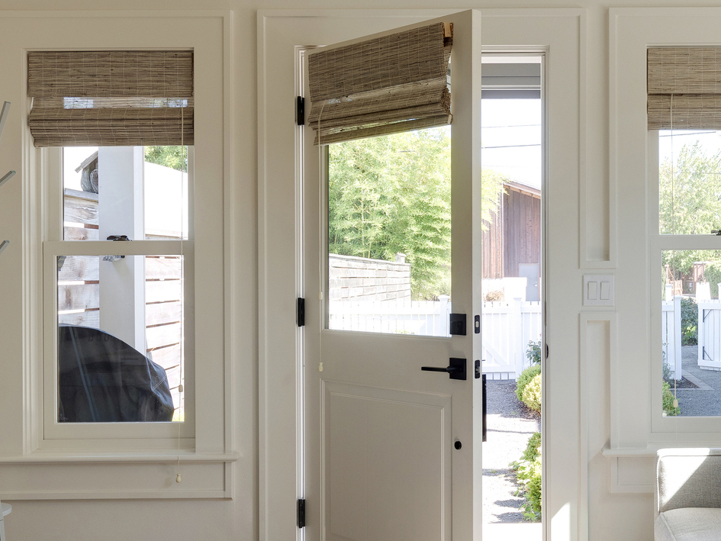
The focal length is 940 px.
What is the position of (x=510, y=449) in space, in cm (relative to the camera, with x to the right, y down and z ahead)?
(100, 118, 610)

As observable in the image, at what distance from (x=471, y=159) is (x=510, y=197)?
377 centimetres

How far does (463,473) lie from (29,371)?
172 centimetres

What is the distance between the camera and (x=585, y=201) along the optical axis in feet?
11.4

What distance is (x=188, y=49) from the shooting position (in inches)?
144

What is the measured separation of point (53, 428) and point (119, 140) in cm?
114

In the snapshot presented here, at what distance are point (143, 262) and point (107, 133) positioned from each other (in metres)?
0.51

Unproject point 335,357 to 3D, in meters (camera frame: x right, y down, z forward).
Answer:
(-0.09, 0.33, 3.55)

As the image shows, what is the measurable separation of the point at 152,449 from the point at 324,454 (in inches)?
26.7

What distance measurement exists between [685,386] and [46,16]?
2.81 m

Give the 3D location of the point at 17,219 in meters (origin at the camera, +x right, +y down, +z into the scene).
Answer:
(-1.29, -0.19, 3.69)

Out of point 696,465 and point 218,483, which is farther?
point 218,483

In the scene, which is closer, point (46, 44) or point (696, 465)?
point (696, 465)

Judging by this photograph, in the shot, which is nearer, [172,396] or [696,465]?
[696,465]

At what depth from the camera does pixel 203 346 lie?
3638mm

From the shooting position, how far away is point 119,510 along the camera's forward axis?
3.66 metres

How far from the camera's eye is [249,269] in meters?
3.63

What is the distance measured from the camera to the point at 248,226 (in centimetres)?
363

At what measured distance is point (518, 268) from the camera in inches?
258

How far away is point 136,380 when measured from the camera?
3.74m

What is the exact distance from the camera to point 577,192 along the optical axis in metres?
3.47
